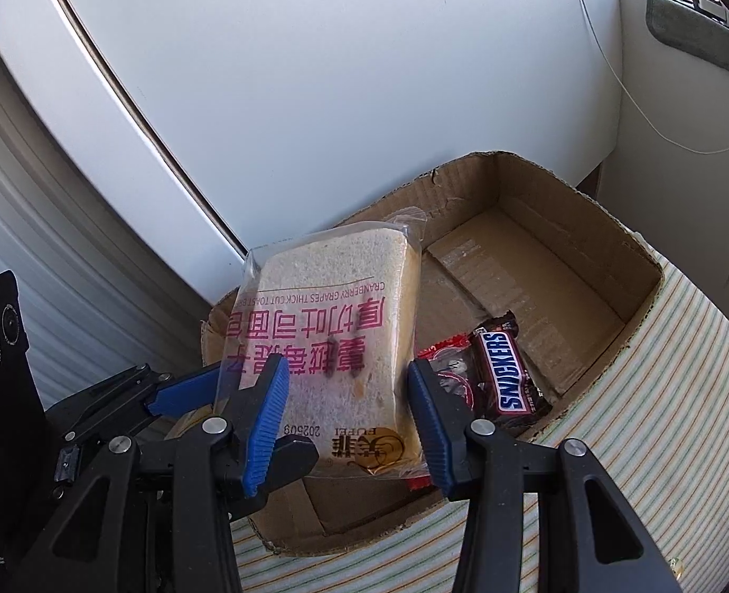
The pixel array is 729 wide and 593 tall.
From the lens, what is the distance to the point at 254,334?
0.138 metres

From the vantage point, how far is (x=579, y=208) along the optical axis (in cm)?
17.4

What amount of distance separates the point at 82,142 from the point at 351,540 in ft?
0.731

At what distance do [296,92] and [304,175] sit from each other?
5.4cm

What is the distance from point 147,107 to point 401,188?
6.67 inches

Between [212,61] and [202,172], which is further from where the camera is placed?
[202,172]

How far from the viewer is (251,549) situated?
158mm

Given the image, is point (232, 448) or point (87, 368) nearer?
point (232, 448)

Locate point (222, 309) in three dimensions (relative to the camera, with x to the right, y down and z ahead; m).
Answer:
(-0.097, 0.009, 0.207)

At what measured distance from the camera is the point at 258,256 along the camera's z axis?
16.1 cm

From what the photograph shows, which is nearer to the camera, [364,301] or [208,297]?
[364,301]

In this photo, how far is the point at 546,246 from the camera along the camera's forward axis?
0.727ft

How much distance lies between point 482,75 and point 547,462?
0.262 m

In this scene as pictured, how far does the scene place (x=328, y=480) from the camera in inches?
6.91

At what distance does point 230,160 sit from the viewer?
159 millimetres

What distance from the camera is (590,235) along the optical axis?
0.175 meters

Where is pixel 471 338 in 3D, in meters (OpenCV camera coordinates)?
(0.065, 0.026, 0.188)

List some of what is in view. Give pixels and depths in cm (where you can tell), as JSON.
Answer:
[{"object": "open cardboard box", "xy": [575, 265], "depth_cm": 20.1}, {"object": "striped cloth", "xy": [659, 424]}]
